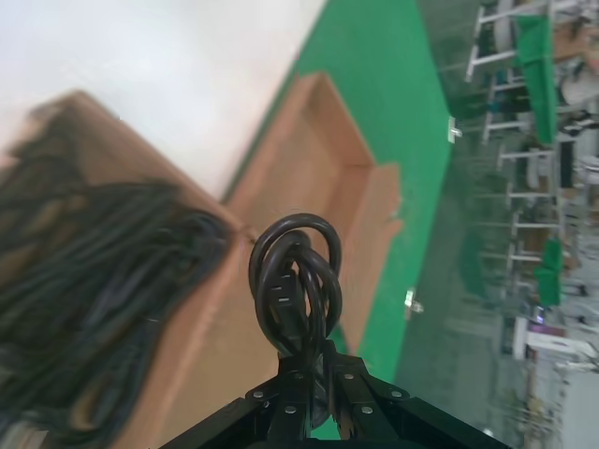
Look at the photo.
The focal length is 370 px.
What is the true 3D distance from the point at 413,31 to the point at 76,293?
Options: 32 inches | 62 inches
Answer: 32 inches
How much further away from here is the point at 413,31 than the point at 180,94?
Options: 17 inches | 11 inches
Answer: 17 inches
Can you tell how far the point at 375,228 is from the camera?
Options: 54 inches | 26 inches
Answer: 26 inches
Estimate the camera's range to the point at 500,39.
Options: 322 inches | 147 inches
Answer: 147 inches
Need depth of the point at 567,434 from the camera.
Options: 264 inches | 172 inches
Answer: 172 inches
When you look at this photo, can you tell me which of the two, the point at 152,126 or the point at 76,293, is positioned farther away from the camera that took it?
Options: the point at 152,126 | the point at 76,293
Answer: the point at 152,126
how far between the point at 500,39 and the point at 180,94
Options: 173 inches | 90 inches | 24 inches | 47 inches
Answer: 173 inches
